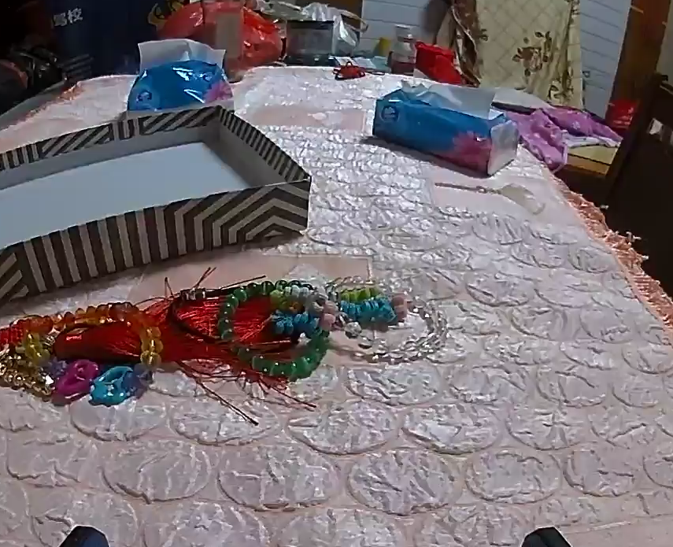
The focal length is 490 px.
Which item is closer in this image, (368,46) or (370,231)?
(370,231)

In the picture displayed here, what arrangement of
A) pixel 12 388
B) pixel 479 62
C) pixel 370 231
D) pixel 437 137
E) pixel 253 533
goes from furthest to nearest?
pixel 479 62 > pixel 437 137 > pixel 370 231 > pixel 12 388 > pixel 253 533

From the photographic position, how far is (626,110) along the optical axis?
2.810m

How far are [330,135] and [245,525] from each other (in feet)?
1.441

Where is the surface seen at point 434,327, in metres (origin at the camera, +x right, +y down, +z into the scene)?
(0.051, 0.027, 0.250)

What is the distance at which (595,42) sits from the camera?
8.745 feet

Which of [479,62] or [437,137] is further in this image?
[479,62]

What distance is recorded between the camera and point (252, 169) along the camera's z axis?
0.391 m

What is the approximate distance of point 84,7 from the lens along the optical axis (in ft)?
2.566

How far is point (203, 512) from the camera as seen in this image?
5.93 inches

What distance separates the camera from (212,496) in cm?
15.7

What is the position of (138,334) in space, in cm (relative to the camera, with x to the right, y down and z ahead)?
(-9.2, 2.5, 21.1)

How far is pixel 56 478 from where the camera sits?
15.4cm

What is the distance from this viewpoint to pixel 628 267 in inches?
13.41

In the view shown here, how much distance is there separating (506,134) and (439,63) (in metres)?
1.477

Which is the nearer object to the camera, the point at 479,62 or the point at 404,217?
the point at 404,217

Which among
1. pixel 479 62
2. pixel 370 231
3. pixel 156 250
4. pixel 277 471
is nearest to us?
pixel 277 471

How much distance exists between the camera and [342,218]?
34.9 cm

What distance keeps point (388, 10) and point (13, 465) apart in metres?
2.996

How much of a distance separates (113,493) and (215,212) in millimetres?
174

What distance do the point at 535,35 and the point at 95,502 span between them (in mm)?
3195

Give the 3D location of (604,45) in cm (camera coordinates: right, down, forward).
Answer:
(176.9, -165.8, 267.4)

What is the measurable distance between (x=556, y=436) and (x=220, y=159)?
356mm
